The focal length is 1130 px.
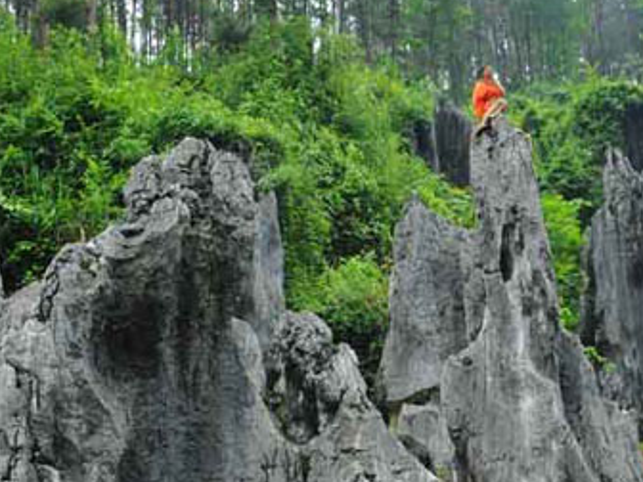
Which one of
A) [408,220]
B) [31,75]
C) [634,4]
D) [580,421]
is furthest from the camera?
[634,4]

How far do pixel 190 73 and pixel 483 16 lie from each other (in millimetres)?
34997

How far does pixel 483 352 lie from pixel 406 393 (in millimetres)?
3255

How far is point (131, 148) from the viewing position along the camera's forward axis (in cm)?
2376

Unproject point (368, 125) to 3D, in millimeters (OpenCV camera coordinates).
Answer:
(1417, -3499, 34742)

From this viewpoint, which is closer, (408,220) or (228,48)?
(408,220)

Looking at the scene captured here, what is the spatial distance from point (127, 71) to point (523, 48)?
4142 cm

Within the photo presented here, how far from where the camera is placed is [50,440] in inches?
315

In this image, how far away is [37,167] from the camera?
2315cm

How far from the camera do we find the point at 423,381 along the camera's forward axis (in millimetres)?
18338

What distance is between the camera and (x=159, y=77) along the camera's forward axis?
101ft

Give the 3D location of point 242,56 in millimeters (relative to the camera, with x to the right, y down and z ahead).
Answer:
(-2420, -5594, 34824)

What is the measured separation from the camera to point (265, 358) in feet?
36.9

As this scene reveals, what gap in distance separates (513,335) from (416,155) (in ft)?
86.4

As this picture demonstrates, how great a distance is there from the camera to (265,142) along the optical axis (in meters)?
26.9

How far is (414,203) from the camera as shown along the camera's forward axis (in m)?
20.4

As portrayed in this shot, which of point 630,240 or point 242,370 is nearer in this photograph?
point 242,370

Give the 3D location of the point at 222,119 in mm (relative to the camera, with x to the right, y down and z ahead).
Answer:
(-2239, -2746, 25890)

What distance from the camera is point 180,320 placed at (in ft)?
29.2

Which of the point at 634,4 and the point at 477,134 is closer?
the point at 477,134

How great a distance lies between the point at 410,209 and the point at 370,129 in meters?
14.7

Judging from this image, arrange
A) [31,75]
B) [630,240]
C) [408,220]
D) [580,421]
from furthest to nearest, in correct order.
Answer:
[630,240] > [31,75] > [408,220] > [580,421]

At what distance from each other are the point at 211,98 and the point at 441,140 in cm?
1548
